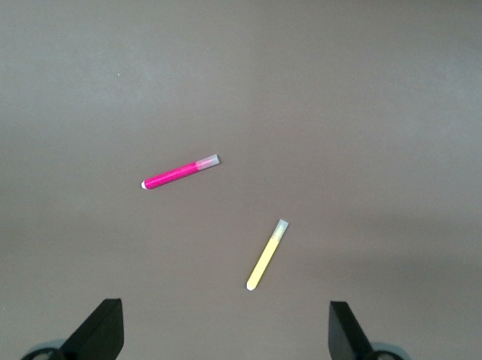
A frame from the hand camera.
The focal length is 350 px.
**On screen, relative to the yellow pen near (267, 255), is the magenta pen near (182, 172) up or down?**
Up

**Does a forward translation of 900 millimetres leave the gripper's fingertips short of the point level with the yellow pen near (267, 255)? Reply YES or NO.**
NO

**To avoid a collision with the yellow pen near (267, 255), should the gripper sidestep left or right?**
Left

**Given the magenta pen near (182, 172), is the yellow pen near (267, 255) left or right of it in the image?**
Right

**Does a 700 millimetres forward stroke of the gripper carry the fingertips past the magenta pen near (182, 172)? Reply YES or NO.**
YES

